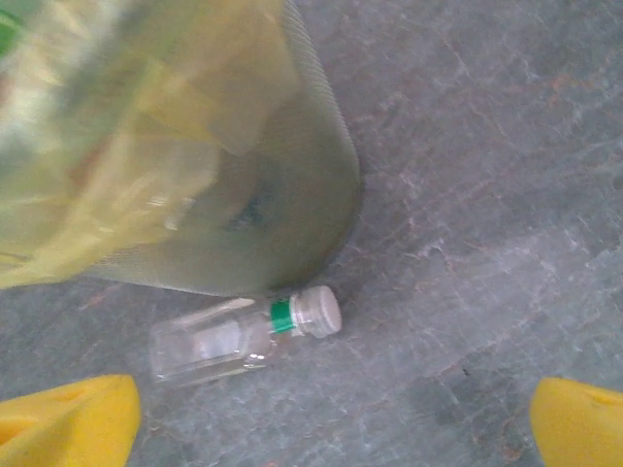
What's the horizontal offset of the plastic bottle at (234, 337) from the tool tip in this view (cm)? Answer in a sentence. -> The left-right offset of the plastic bottle at (234, 337) with respect to the end effector is 8.1 centimeters to the left.
How far left or right should I steer the arm to line up with the white cap (cm)? Answer in a sentence. -> Lining my fingers up with the white cap takes a sideways move of 1.5 centimeters to the left.
Estimate how much forward motion is left before the fingertips draw even with the plastic bottle at (234, 337). [cm] Answer in a sentence. -> Along the tool axis, the plastic bottle at (234, 337) sits beyond the tool tip by 19.1 centimeters.
